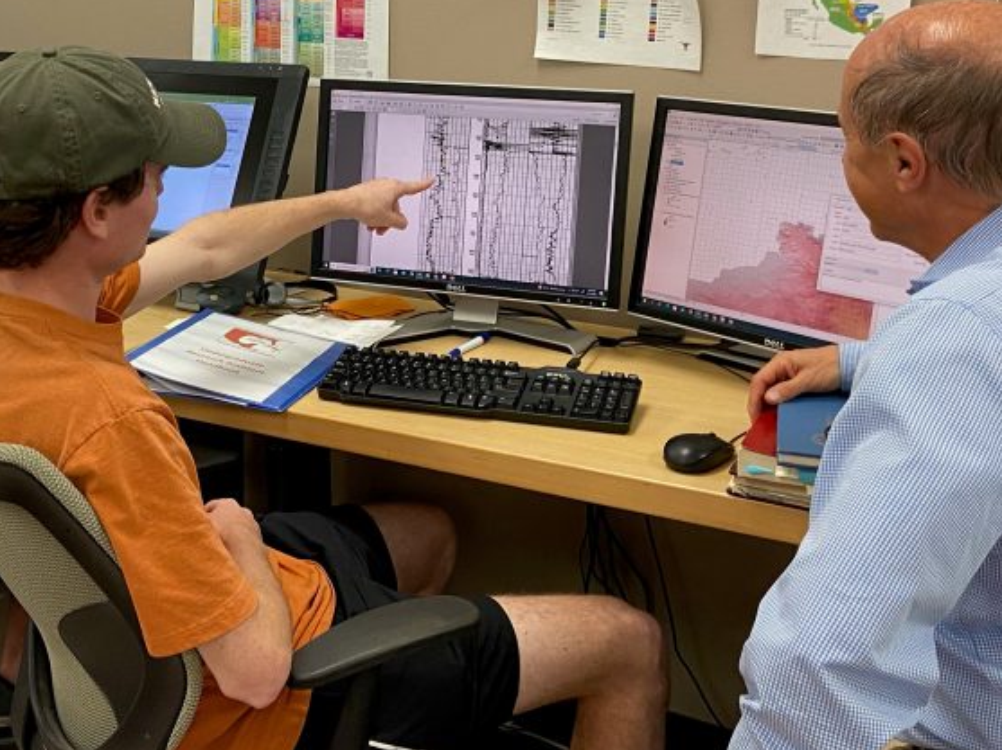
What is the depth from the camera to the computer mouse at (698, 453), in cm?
159.5
